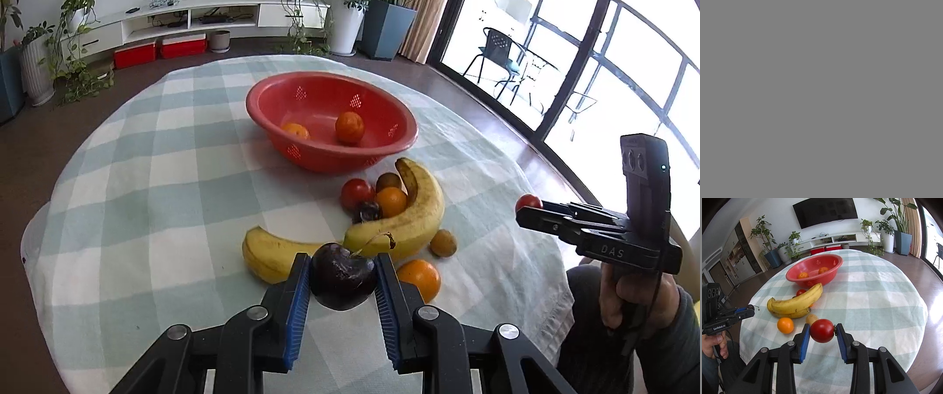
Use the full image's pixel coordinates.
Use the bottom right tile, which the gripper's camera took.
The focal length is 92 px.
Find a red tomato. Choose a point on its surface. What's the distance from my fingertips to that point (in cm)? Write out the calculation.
Where the fingertips would meet: at (823, 328), depth ≈ 12.9 cm
Red tomato: at (822, 331), depth ≈ 10.4 cm
Forward = object depth - fingertip depth = 10.4 - 12.9 = -2.5 cm
Right of the fingertips ≈ -0.2 cm
Down from the fingertips ≈ -0.4 cm
Total distance = sqrt(forward^2 + right^2 + down^2) = sqrt((-2.5)^2 + (-0.2)^2 + (-0.4)^2) = 2.5 cm
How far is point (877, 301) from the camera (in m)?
0.187
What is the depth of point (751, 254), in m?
2.032
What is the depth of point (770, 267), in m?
2.540
